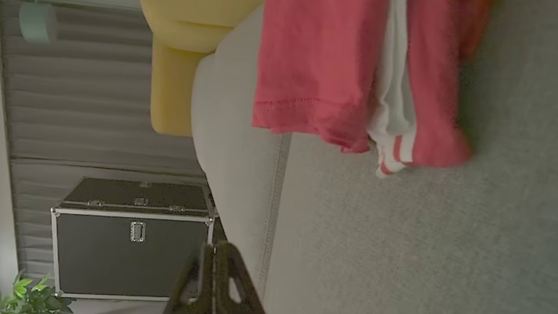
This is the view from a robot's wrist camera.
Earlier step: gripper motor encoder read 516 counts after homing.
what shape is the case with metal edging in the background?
rectangular box
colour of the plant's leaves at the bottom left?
green
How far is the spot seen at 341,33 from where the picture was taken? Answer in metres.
0.20
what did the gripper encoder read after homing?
516 counts
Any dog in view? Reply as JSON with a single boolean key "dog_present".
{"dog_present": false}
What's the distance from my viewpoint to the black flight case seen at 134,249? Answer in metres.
2.58
